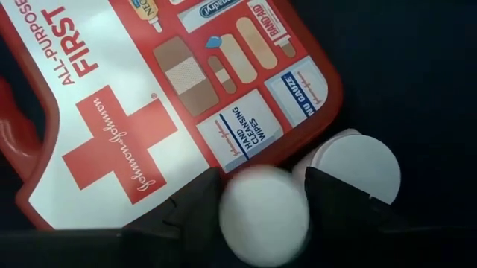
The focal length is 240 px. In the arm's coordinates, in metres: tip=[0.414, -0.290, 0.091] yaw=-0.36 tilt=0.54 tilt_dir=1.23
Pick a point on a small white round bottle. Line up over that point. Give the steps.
Small white round bottle: at (265, 214)
Going straight down, the gripper lands at: (267, 176)
Error right in the picture ≈ -0.002 m
Error up in the picture ≈ -0.015 m
Picture right, in the arm's axes = (cos(yaw), sin(yaw)) = (cos(-0.36), sin(-0.36)) = (0.936, -0.352)
Picture up, in the arm's axes = (-sin(yaw), cos(yaw)) = (0.352, 0.936)
Move = error right * picture right + error up * picture up = -0.002 * (0.936, -0.352) + (-0.015) * (0.352, 0.936) = (-0.007, -0.013) m
New position = tip + move = (0.414, -0.290) + (-0.007, -0.013) = (0.407, -0.303) m
Length of the move = sqrt((-0.007)^2 + (-0.013)^2) = 0.015 m
Lined up before moving (within 0.02 m)? 0.015 < 0.02, so yes
